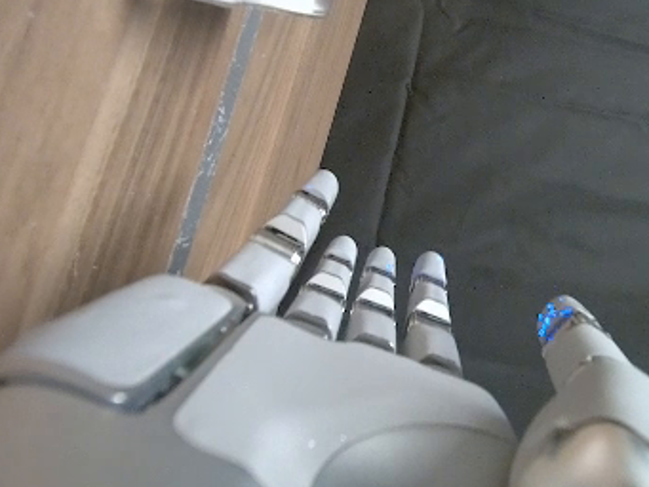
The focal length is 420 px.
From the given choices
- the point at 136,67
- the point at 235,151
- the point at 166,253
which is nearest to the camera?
the point at 136,67

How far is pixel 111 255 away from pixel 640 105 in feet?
1.841

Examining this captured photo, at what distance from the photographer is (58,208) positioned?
159 mm

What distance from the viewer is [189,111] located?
0.217m

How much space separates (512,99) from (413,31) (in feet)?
0.467

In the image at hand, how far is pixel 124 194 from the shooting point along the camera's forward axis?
0.189 metres

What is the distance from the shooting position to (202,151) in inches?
9.41

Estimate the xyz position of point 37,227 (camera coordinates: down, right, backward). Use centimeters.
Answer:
(-0.5, -8.8, -15.3)

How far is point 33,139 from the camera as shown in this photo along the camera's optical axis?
142 millimetres

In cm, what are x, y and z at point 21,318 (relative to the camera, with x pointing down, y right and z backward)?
(2.2, -9.5, -15.8)

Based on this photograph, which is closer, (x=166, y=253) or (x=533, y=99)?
(x=166, y=253)

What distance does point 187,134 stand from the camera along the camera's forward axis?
22.1cm

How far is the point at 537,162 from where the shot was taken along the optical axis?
1.544ft

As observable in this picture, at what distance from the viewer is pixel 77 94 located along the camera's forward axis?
0.152m

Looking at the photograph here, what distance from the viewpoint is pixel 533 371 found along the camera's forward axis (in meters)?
0.466

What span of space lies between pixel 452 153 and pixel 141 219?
37.5 cm

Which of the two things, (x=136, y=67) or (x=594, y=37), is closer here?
(x=136, y=67)

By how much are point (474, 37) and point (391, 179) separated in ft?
0.626

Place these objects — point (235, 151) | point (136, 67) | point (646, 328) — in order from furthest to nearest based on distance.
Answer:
1. point (646, 328)
2. point (235, 151)
3. point (136, 67)

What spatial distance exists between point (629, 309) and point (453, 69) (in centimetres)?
34.2

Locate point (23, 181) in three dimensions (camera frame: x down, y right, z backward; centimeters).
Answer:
(-1.7, -8.6, -14.4)

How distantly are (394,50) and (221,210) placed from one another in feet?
1.085

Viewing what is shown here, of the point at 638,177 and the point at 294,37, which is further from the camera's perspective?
the point at 638,177
